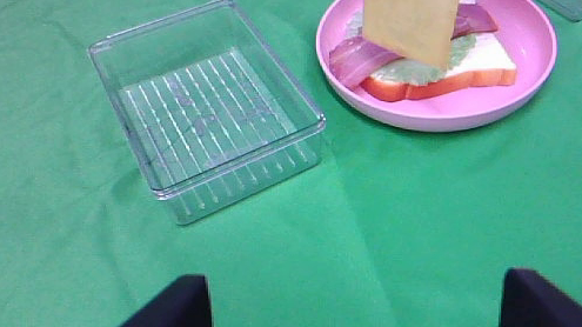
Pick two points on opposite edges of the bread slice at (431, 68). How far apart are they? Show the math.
True size ≈ 12.8 cm
Edges: (364, 80), (509, 56)
Apparent size = √((509 − 364)² + (80 − 56)²) = 147 px
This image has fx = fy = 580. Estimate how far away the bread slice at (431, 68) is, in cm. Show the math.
Distance from the camera = focal length × true size / apparent size = 580 × 12.8 / 147 = 50.5 cm
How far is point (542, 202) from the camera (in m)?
0.433
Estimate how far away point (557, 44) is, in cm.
55.1
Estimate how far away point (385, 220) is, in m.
0.426
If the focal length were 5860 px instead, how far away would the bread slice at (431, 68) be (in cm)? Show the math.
Distance from the camera = focal length × true size / apparent size = 5860 × 12.8 / 147 = 510.3 cm
